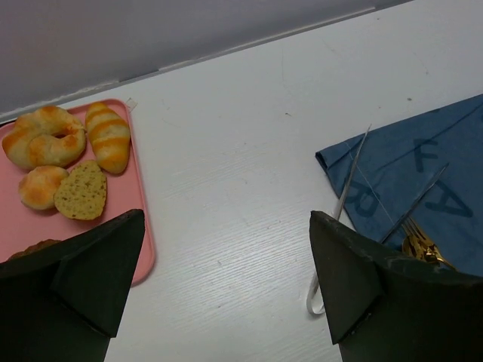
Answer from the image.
1. Hey, if I nudge the gripper 7 cm forward, are the fingertips going to end up short of the cut brown slice?
Yes
2. Tell me the move, in the camera's own directions (left/right, up/down, forward/back), that brings the bread @ (108,136) to where the cut brown slice @ (81,190) is. (in cm) Use signs: + is right and down and forward.
[-2, 8, -3]
3. Say right or left: which way should the small round bun move to be centred horizontally in this photo?
right
